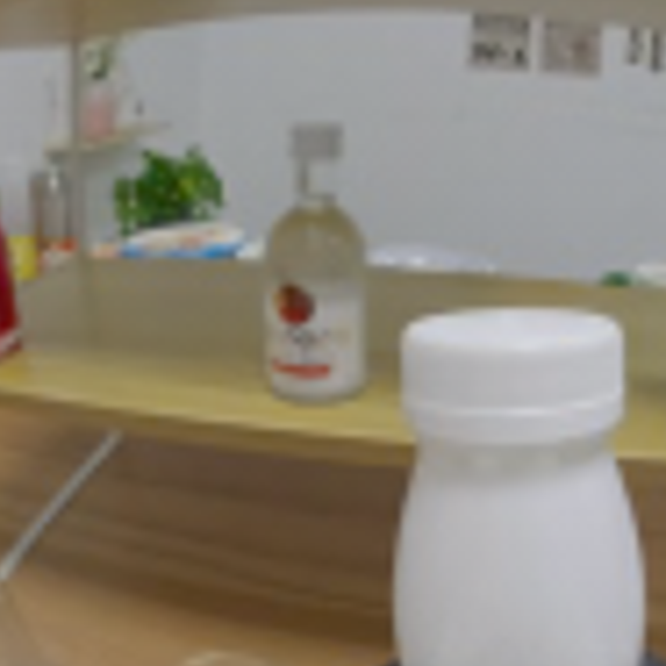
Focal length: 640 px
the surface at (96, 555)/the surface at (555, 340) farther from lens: the surface at (96, 555)
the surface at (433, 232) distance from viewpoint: 205.7 centimetres
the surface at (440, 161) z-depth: 195.7 centimetres
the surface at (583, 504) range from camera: 8.4 centimetres
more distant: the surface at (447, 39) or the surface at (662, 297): the surface at (447, 39)
